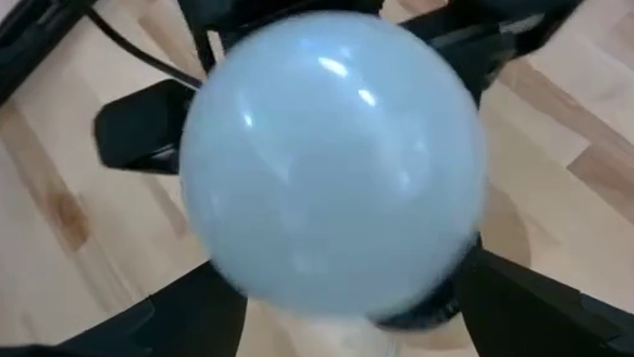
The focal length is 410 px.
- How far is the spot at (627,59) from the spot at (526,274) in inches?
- 13.4 inches
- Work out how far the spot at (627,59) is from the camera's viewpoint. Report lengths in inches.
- 13.0 inches
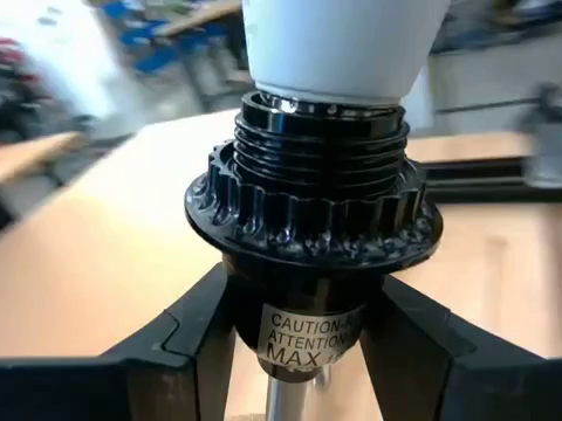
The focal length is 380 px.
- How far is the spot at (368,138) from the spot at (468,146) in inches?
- 21.8 inches
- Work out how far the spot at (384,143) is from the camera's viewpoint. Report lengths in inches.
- 2.9 inches
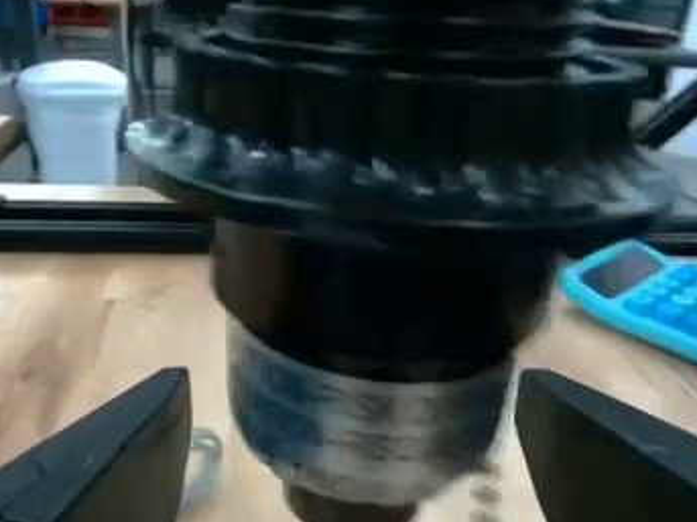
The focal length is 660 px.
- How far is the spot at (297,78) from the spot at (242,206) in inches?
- 0.5 inches
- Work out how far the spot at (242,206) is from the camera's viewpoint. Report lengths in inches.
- 2.5 inches
